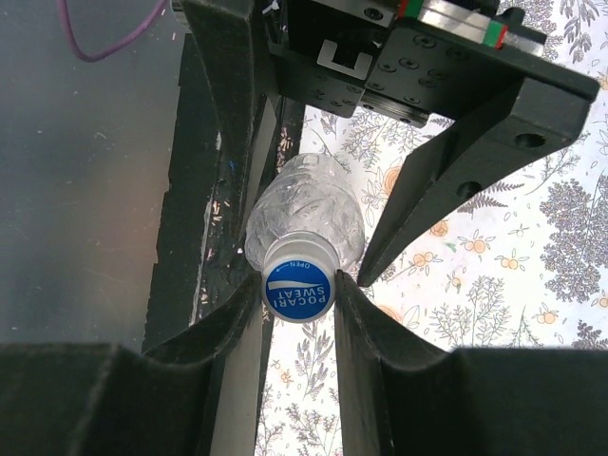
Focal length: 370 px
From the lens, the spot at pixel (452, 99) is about 5.1 inches away.
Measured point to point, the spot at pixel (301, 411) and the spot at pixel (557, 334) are 10.4 inches apart.
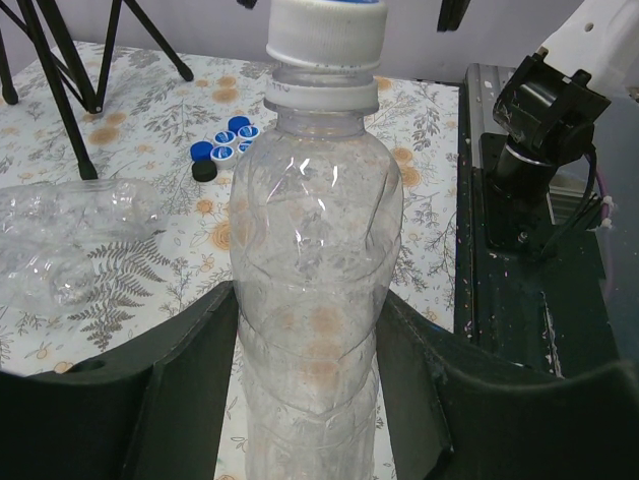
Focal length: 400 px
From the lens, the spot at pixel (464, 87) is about 25.4 inches away.
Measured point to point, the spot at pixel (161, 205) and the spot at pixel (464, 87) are 19.7 inches apart.
